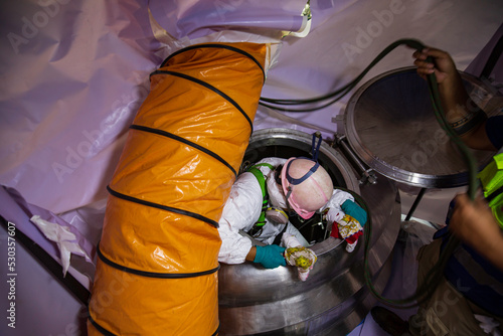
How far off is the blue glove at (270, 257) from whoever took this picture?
138 cm
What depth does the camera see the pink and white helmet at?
146 cm
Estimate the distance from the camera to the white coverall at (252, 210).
153 cm
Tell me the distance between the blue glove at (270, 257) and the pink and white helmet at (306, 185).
34 cm
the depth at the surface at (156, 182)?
116 cm
